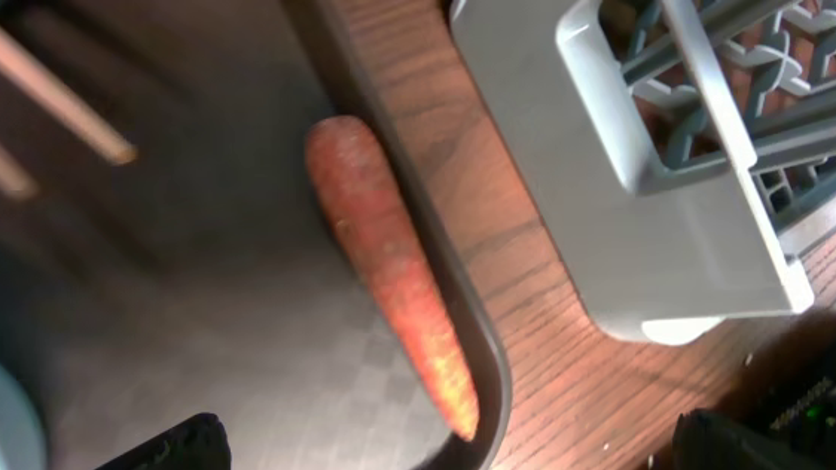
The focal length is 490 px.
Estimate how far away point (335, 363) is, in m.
0.189
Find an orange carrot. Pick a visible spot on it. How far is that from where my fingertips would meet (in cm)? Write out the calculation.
Where the fingertips would meet: at (443, 439), depth ≈ 9.5 cm
Orange carrot: at (353, 180), depth ≈ 16.6 cm
Ahead = object depth - fingertip depth = 16.6 - 9.5 = 7.1 cm
Right of the fingertips ≈ -3.2 cm
Down from the fingertips ≈ -6.4 cm
Straight-line distance = √(ahead² + right² + down²) = √(7.1² + (-3.2)² + (-6.4)²) = 10.1 cm
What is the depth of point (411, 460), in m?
0.197
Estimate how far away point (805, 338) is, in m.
0.269
